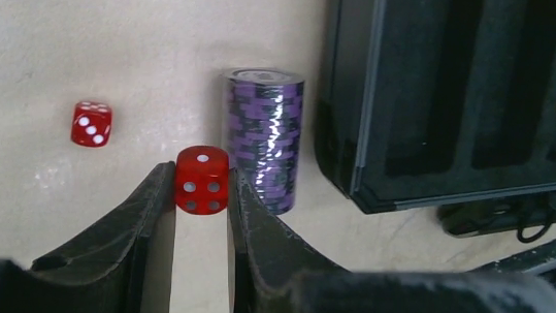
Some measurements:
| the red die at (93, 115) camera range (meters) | 0.204 |
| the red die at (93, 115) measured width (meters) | 0.016 |
